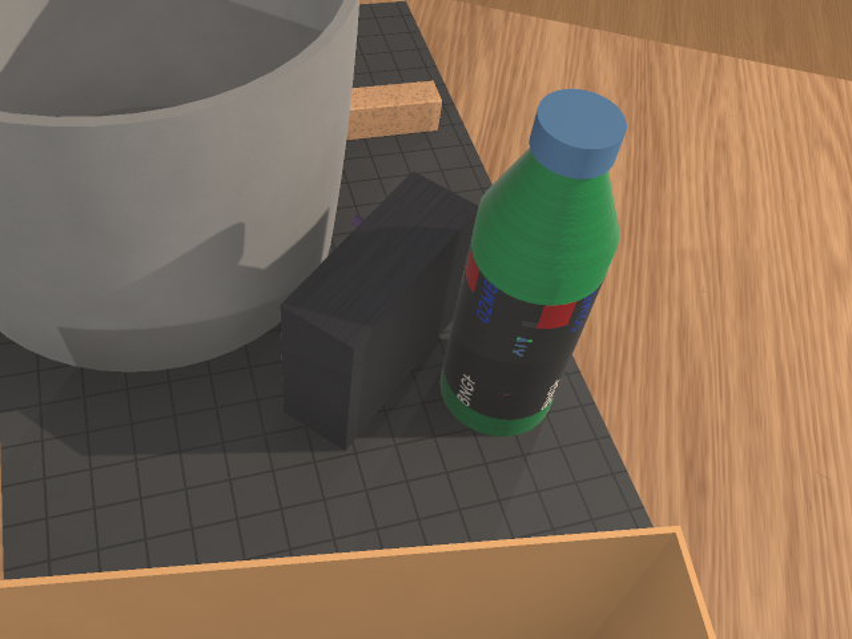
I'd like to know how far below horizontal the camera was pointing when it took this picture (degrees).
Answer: approx. 52 degrees
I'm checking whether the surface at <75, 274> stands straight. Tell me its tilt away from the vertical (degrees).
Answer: approx. 3 degrees
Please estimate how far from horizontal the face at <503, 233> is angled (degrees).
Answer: approx. 67 degrees
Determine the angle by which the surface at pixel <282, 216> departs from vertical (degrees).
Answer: approx. 3 degrees
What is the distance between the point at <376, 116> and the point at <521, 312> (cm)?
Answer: approx. 21.4 centimeters
